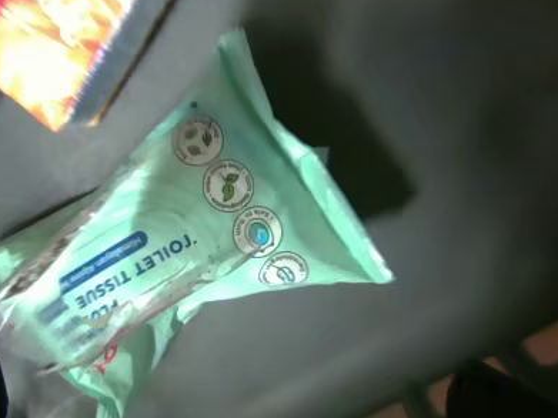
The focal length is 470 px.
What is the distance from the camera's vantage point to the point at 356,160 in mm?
162

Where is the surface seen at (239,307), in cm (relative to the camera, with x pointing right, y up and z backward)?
(-1.6, -3.8, -18.0)

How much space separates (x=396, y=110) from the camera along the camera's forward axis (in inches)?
6.20

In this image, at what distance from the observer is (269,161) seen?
5.00 inches

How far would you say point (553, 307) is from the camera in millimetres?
174

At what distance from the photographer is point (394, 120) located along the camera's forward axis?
158 millimetres

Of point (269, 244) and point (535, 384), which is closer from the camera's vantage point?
point (269, 244)

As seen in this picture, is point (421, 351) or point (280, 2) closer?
point (280, 2)

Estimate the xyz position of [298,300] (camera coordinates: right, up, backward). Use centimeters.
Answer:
(0.7, -3.5, -17.9)

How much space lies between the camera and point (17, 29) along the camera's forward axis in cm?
12.1

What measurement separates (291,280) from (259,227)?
2.1 centimetres

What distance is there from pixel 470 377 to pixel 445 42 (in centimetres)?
10.4

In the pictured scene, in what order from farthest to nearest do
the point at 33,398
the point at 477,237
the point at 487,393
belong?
the point at 33,398 → the point at 477,237 → the point at 487,393

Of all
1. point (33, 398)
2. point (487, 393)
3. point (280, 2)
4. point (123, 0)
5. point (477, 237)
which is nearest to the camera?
point (487, 393)

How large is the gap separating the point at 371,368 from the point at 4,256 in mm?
145

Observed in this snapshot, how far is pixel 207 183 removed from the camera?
0.126 m

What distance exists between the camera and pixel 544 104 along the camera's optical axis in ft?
0.517

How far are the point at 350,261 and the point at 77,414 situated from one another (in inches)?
5.80

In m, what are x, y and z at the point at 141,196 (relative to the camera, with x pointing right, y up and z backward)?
(-0.038, 0.004, -0.125)

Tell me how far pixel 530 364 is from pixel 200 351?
11.8 cm

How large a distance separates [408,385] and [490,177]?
0.269 ft

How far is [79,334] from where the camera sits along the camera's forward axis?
0.134 meters

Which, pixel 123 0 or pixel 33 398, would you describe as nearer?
pixel 123 0
